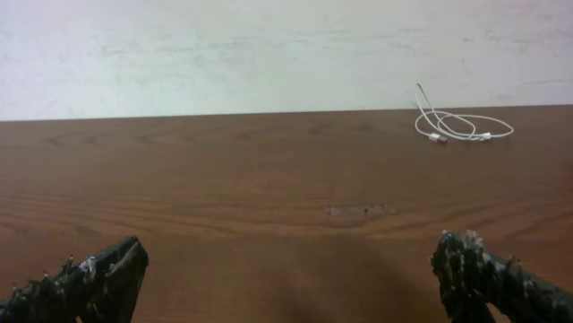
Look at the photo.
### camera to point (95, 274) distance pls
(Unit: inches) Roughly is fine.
3 in

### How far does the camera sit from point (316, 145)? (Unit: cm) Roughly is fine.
49 cm

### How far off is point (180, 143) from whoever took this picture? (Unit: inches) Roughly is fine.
21 in

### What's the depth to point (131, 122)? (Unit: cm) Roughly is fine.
63 cm

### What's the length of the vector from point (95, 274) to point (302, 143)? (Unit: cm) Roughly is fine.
45 cm

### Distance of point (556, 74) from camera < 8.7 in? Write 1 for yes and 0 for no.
0

